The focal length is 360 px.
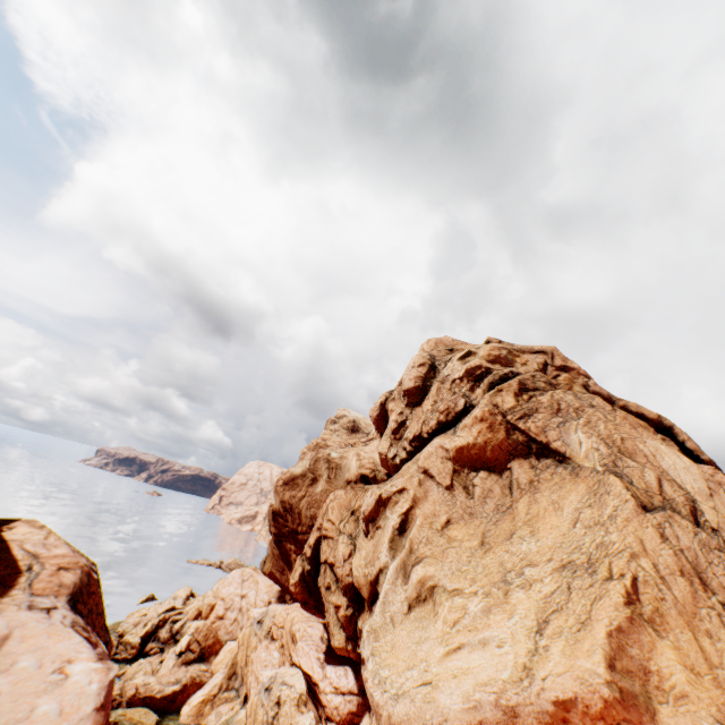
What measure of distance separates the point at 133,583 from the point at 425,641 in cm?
6888

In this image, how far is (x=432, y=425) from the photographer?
915 inches

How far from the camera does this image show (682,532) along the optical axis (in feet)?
53.9

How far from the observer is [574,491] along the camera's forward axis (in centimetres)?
1820

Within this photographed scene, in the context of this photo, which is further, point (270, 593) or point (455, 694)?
point (270, 593)

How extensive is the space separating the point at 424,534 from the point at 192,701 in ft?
108

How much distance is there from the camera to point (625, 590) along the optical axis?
531 inches

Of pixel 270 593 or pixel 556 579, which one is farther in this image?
pixel 270 593

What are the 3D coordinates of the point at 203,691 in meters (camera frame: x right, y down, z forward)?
(-14.87, 30.75, 33.88)

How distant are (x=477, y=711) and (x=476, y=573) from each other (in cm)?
472

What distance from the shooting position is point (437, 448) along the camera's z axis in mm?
21016

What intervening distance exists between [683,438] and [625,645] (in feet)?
77.0

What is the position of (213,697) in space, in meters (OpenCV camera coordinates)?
(-13.83, 31.08, 33.66)

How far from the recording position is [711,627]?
13375mm

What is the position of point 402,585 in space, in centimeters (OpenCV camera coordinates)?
(174, 965, 1572)

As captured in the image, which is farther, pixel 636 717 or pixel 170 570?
pixel 170 570

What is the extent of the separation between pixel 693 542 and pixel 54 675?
27.7 metres

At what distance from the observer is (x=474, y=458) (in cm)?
2072

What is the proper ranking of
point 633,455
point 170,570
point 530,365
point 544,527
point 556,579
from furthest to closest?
point 170,570
point 530,365
point 633,455
point 544,527
point 556,579

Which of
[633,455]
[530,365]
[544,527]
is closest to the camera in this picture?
[544,527]

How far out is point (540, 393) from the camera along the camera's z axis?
2342cm

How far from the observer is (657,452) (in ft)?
69.5

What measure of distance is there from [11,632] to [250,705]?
18.9 metres
